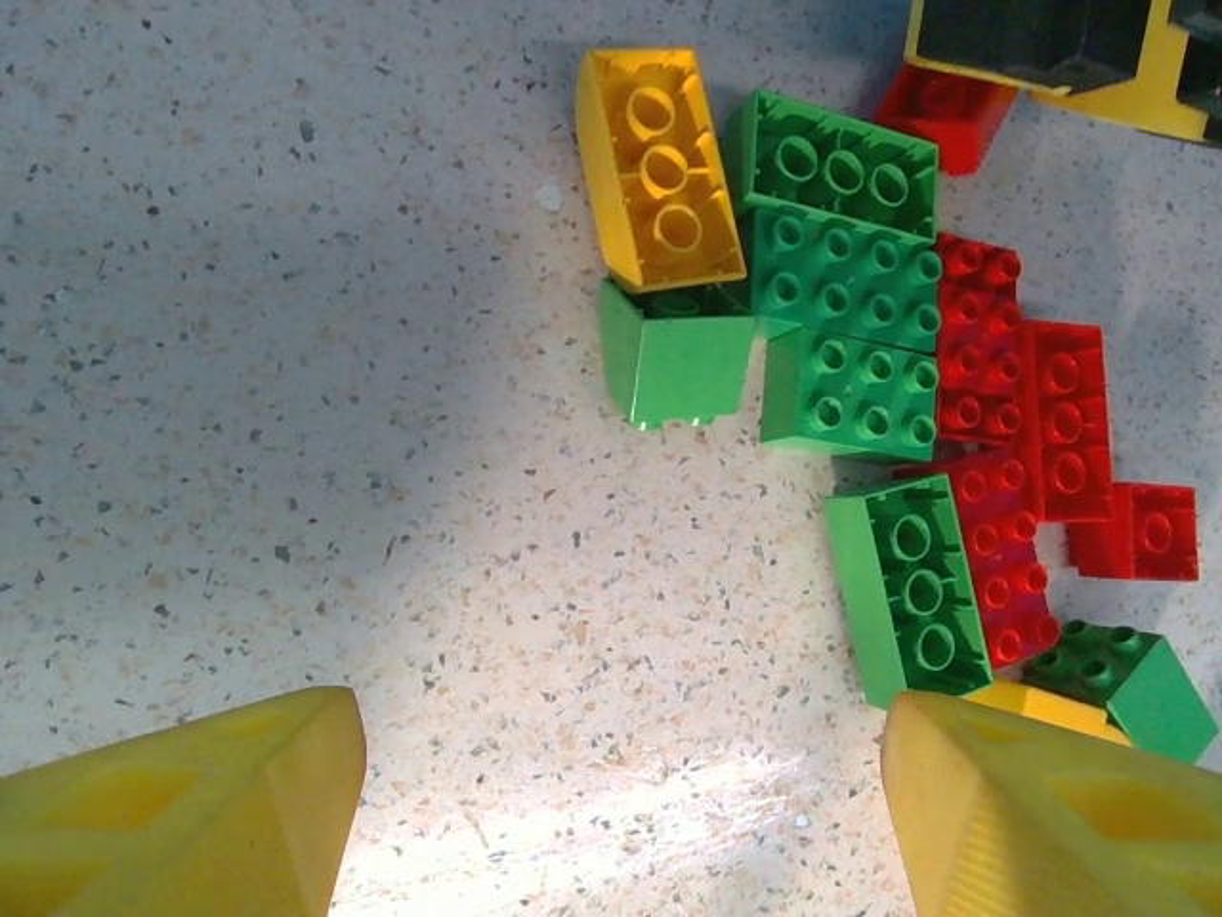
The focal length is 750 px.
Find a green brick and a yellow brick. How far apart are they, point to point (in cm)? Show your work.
Green brick: pixel (842, 396), depth ≈ 20.9 cm
Yellow brick: pixel (652, 161), depth ≈ 19.5 cm
Offset across the image ≈ 8.1 cm
Depth offset = 20.9 - 19.5 = 1.4 cm
Distance = √(offset across the image² + depth offset²) = √(8.1² + 1.4²) = 8.2 cm
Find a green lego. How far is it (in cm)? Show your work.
Pixel: (898, 539)
Opposite edges: (846, 606), (971, 579)
Span in the image = √((971 - 846)² + (606 - 579)²) = 128 px
Physical span ≈ 3.7 cm
Distance from the camera = focal length · physical span / span in the image = 750 · 3.7 / 128 = 21.7 cm
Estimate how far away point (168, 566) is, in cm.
16.8
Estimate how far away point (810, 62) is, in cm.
23.9
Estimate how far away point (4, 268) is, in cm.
16.2
